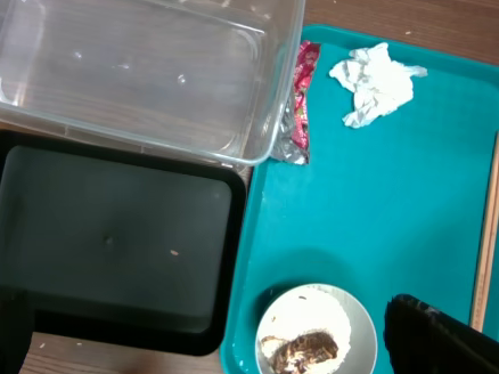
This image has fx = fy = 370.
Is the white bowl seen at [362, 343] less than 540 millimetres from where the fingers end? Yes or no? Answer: Yes
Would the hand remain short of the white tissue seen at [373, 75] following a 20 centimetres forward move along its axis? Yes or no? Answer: Yes
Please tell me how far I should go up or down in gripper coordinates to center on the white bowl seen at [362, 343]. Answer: Down by 24.8 centimetres
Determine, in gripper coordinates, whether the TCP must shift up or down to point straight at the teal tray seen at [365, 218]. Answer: Down
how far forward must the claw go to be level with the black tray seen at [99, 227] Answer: About 26.2 centimetres
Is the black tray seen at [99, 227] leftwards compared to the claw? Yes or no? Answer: Yes
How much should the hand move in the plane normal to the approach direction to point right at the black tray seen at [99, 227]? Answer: Left by 11.9 centimetres, down by 15.0 centimetres
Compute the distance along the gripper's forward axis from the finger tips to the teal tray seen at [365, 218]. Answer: About 28.5 centimetres
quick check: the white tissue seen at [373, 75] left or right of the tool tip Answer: Right
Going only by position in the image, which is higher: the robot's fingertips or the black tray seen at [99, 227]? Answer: The black tray seen at [99, 227]
